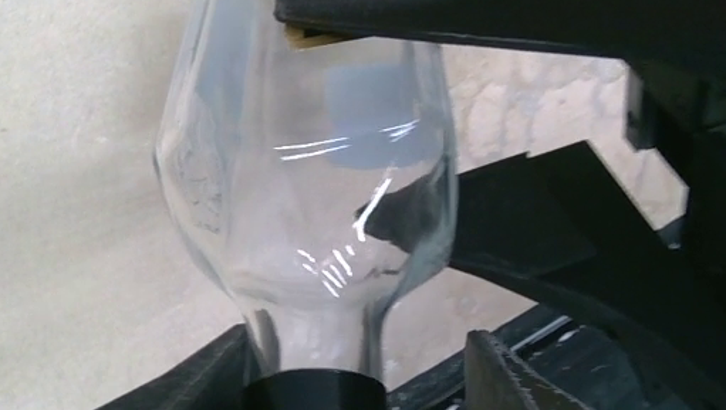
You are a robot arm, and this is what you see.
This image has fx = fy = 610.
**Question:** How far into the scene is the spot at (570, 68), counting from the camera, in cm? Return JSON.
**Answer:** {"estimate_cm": 36.7}

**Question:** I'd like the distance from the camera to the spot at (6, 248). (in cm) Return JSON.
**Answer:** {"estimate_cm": 24.8}

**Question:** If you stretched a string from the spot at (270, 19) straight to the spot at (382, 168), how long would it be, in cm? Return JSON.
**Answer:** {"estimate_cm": 4.9}

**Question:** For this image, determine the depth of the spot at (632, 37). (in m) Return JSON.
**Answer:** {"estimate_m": 0.097}

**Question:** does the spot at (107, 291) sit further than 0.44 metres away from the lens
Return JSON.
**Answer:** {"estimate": false}

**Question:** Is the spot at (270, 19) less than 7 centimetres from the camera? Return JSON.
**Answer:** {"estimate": false}

